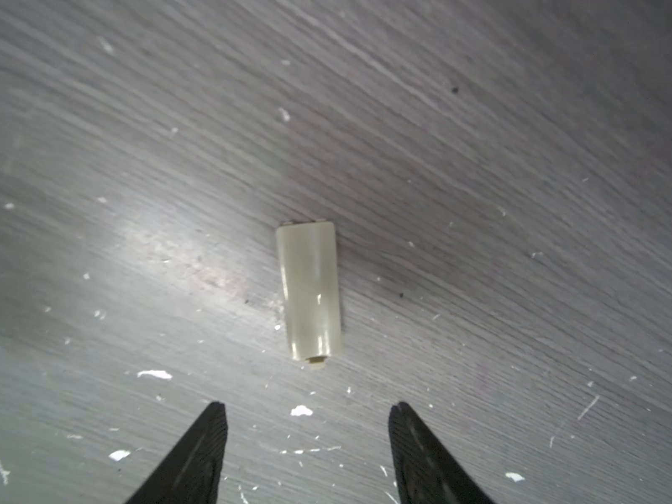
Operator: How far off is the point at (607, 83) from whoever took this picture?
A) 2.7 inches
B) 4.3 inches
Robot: B) 4.3 inches
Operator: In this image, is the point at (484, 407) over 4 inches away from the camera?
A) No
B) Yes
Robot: B) Yes
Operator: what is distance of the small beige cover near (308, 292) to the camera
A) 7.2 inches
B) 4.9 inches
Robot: B) 4.9 inches
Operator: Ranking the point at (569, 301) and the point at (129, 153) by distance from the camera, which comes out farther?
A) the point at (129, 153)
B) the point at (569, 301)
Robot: B) the point at (569, 301)
